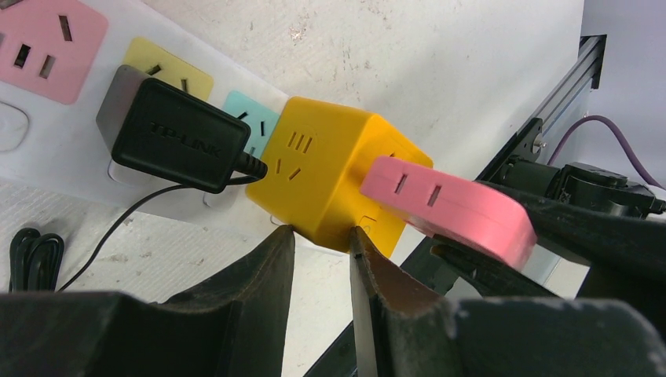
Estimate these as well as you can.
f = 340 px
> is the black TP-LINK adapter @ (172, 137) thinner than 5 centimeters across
Yes
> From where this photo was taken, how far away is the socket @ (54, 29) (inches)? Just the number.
4.3
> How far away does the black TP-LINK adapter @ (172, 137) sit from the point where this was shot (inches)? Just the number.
3.7
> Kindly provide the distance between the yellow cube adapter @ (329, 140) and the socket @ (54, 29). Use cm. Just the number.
10.0
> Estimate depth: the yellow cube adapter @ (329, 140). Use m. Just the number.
0.143
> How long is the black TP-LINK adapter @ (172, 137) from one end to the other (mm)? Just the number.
61
